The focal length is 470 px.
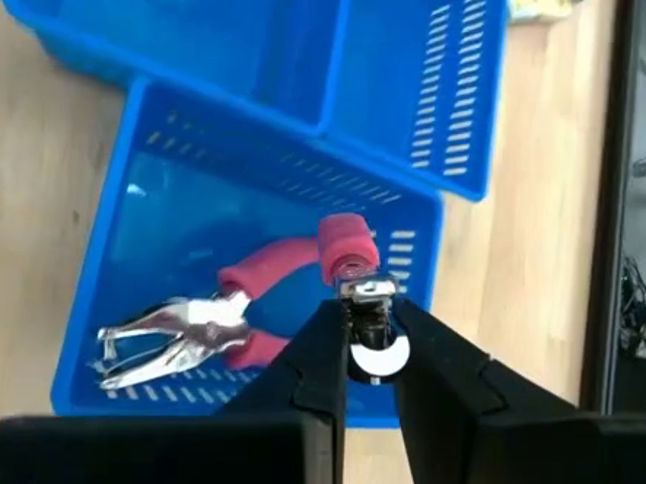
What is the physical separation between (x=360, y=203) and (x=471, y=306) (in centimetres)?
14.1

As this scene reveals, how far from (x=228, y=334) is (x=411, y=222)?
112 millimetres

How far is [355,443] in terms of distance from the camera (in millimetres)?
266

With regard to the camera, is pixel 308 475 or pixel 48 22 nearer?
pixel 308 475

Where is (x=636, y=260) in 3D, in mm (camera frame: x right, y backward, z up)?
(1653, -2476, -96)

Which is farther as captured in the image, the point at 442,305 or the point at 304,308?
the point at 442,305

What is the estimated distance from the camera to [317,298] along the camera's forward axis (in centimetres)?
25.1

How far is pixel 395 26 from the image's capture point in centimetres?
29.0

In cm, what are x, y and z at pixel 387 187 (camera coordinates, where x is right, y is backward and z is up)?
(3.0, -22.2, 2.6)

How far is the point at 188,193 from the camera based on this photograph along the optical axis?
0.211m

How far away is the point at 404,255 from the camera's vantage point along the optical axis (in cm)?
23.9

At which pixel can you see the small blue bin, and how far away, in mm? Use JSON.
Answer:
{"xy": [143, 204], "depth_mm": 199}

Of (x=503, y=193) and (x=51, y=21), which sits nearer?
(x=51, y=21)

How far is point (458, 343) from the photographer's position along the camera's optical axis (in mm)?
80

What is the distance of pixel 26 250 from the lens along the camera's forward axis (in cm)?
17.4

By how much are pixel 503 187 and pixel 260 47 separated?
22.0cm

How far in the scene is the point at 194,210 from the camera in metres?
0.212

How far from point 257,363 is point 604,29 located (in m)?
0.497
